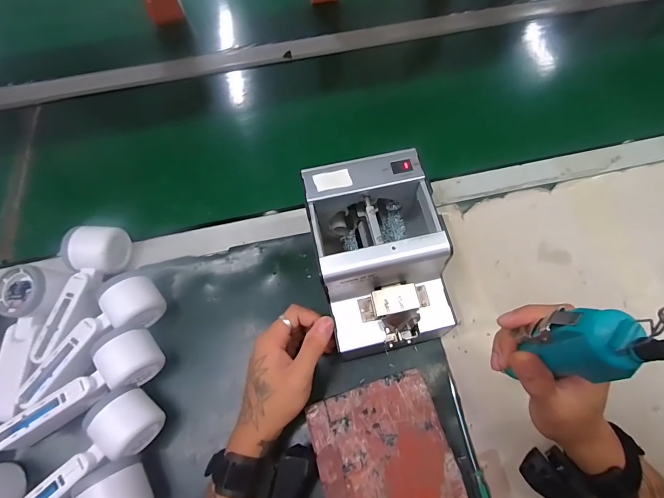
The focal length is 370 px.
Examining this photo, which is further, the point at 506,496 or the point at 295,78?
the point at 295,78

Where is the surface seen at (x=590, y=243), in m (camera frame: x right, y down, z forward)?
(0.347, -0.008, 0.469)

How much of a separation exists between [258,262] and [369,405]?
0.750 feet

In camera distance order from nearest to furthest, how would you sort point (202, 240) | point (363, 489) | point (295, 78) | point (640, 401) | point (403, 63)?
point (363, 489) → point (640, 401) → point (202, 240) → point (295, 78) → point (403, 63)

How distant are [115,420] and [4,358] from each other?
0.544ft

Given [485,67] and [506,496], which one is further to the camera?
[485,67]

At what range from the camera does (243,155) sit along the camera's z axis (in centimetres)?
61.1

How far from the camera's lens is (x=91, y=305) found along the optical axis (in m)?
0.467

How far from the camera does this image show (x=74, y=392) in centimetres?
42.2

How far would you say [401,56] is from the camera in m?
0.926

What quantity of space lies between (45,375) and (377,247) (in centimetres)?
37.9

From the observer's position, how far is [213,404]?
17.62 inches

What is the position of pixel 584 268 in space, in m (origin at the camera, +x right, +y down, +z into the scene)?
(0.333, 0.025, 0.463)

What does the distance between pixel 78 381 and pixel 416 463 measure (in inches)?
14.26

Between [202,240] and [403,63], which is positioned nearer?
[202,240]

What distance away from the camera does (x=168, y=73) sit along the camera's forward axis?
705 mm

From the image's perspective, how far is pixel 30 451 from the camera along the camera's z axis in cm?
45.3

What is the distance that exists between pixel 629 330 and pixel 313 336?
0.857 feet

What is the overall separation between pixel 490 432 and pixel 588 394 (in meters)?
0.160

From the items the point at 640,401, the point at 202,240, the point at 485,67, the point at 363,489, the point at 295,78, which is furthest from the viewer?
the point at 485,67

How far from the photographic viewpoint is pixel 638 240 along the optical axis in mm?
477

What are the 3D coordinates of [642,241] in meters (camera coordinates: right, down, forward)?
(0.428, -0.011, 0.476)

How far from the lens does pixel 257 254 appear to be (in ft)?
1.656
